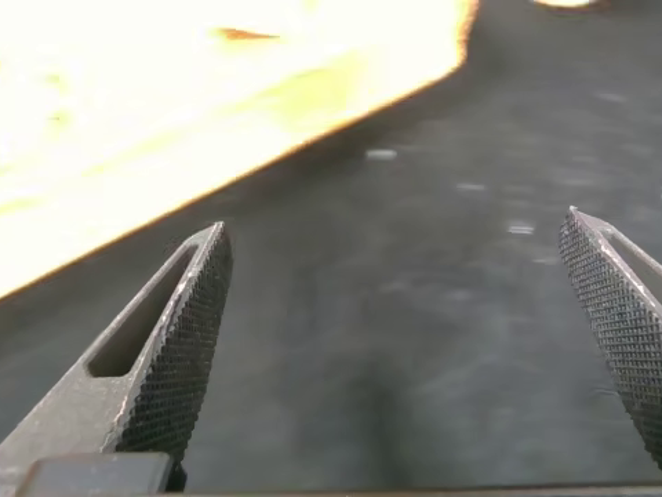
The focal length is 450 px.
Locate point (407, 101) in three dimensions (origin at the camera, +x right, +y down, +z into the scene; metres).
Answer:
(0.048, -0.091, 0.273)

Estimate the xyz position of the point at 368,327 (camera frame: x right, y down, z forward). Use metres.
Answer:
(0.019, 0.040, 0.224)

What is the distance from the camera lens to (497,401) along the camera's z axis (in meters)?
0.210

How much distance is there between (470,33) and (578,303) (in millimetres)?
189

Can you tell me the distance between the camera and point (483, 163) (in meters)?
0.257

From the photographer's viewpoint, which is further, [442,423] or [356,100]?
[356,100]

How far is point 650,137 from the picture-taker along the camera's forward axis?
262 mm

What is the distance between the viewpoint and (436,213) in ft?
0.808

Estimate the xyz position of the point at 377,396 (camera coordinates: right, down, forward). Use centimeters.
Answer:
(2.2, 7.1, 21.2)

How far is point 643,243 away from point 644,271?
0.609ft

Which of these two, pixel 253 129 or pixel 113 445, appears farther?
pixel 253 129

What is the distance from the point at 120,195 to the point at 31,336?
0.087 m

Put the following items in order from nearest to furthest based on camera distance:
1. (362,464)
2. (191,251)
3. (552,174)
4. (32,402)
(191,251) → (362,464) → (32,402) → (552,174)

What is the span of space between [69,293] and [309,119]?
0.515 feet

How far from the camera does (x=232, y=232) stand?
0.815 ft

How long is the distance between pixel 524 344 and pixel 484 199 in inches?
3.25

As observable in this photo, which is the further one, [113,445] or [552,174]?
[552,174]

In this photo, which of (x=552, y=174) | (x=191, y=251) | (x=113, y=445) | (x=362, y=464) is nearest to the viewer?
(x=113, y=445)

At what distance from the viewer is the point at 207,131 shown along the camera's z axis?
0.212m

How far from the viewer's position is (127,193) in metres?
0.222

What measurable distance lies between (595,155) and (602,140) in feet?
0.043

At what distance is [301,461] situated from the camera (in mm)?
202

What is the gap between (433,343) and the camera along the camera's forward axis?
0.220m
